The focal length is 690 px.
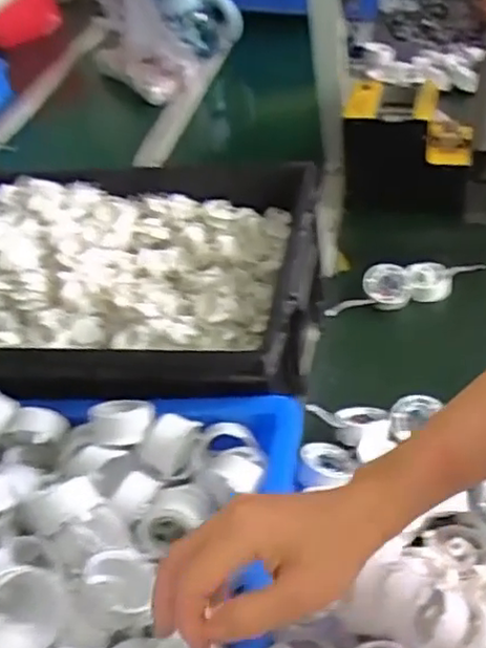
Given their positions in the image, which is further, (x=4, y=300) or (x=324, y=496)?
(x=4, y=300)

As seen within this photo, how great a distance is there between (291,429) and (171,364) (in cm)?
12.0

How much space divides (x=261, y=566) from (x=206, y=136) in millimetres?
1384

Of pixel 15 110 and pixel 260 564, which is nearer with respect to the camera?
pixel 260 564

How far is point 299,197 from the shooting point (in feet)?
2.758

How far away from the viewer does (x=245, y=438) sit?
0.607m

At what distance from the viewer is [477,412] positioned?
14.43 inches

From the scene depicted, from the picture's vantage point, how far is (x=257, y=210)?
871 millimetres

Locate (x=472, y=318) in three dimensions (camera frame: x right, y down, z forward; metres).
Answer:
(0.304, -0.006, 0.884)

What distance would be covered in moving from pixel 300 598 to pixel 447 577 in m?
0.229

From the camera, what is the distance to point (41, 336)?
0.729m

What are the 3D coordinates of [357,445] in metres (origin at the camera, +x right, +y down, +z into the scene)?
(0.118, 0.126, 0.692)

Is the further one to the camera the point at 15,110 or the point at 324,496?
the point at 15,110

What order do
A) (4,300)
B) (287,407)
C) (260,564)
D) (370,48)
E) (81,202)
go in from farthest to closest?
(370,48), (81,202), (4,300), (287,407), (260,564)

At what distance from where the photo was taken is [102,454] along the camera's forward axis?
0.596 m

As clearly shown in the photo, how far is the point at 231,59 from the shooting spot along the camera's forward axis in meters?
1.544

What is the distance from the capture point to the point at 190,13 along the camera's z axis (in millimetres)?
1530

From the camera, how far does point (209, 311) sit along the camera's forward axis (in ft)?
2.304

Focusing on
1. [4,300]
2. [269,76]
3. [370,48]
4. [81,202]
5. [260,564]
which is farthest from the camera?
[269,76]

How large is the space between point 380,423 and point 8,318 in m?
0.388

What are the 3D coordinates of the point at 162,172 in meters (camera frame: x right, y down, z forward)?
(-0.092, -0.179, 0.884)

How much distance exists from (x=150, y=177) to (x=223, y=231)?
10.9cm

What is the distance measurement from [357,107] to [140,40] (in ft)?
2.034
